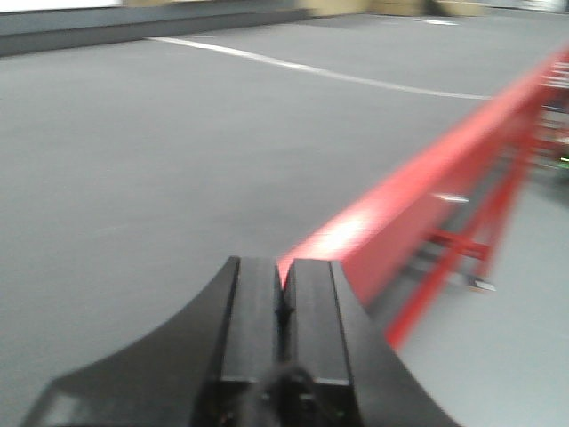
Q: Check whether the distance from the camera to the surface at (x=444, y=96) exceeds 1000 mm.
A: nope
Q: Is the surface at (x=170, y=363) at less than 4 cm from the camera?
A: nope
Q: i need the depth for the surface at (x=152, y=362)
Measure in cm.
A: 7.3 cm
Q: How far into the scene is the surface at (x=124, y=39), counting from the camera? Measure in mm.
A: 1093 mm
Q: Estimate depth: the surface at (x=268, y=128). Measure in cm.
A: 57.8 cm
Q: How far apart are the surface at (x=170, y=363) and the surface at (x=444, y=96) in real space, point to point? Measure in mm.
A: 751 mm
